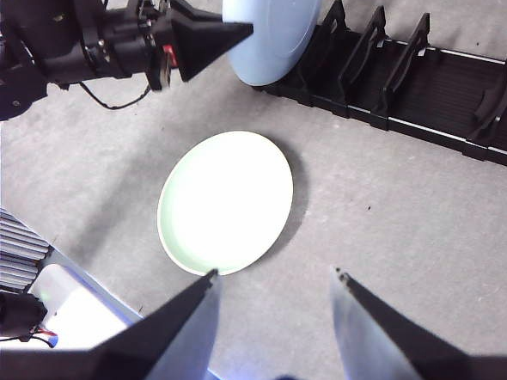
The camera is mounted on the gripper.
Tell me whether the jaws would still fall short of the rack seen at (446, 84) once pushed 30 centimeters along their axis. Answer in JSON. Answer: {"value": true}
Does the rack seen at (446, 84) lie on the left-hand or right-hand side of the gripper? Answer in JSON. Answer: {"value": "right"}
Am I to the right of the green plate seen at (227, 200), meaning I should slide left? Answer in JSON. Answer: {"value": true}
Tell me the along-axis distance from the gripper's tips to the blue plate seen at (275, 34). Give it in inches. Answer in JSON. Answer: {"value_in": 12.9}
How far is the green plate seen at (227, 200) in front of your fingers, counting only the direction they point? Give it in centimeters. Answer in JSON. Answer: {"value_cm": 38.2}
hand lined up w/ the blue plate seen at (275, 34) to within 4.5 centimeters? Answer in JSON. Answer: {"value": false}
